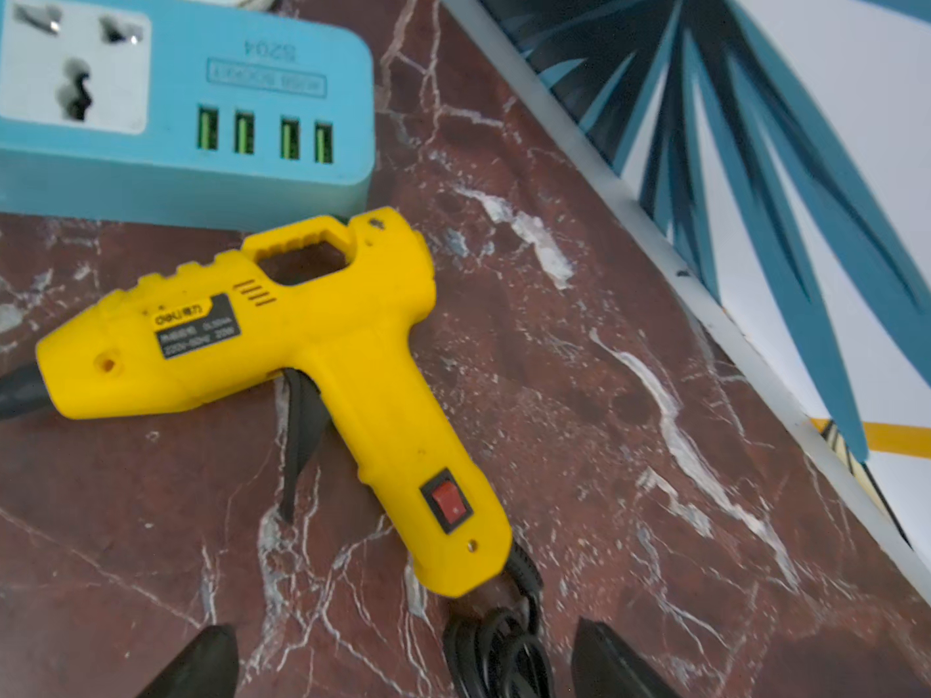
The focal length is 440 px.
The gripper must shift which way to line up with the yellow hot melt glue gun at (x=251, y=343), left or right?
left

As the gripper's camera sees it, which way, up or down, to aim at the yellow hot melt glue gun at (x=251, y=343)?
up

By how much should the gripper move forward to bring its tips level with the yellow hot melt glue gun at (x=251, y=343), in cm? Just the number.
4.9

